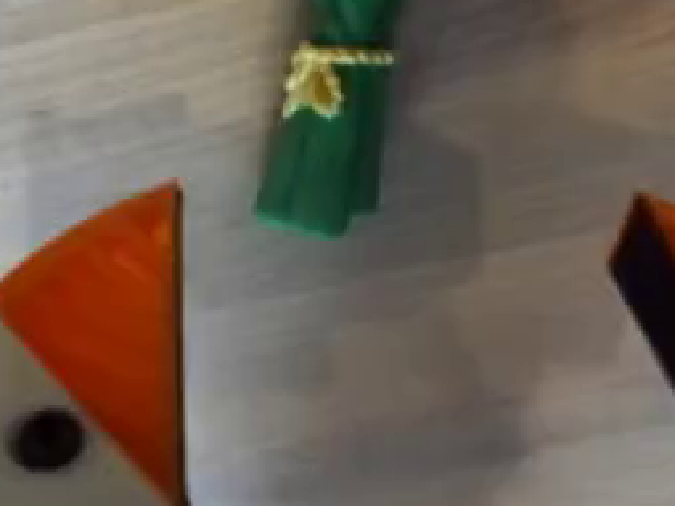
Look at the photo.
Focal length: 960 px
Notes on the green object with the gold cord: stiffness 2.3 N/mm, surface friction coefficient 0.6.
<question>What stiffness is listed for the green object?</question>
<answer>2.3 N/mm</answer>
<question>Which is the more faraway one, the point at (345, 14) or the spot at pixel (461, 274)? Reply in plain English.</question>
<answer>Of the point at (345, 14) and the spot at pixel (461, 274), the one with the larger depth is the spot at pixel (461, 274).</answer>
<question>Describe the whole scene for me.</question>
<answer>A green bundle-like object tied with a gold cord lies on a light, wood-grained surface, with its upper part out of view. Orange-tipped gripper fingers come in at the left and right edges. The image is rather blurry.</answer>
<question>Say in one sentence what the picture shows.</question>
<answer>A gripper with orange fingertips is over a wood-grained surface where a green object tied with gold cord is lying.</answer>
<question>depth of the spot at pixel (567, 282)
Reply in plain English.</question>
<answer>From the viewpoint of this photo, the spot at pixel (567, 282) is 28.2 cm away.</answer>
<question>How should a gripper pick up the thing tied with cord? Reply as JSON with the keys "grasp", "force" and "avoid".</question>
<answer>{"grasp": "close the fingers on its two long sides", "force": "gentle", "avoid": "snagging or pulling the cord"}</answer>
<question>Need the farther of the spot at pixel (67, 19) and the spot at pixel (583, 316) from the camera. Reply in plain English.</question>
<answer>Comparing the spot at pixel (583, 316) and the spot at pixel (67, 19), the more distant object is the spot at pixel (583, 316).</answer>
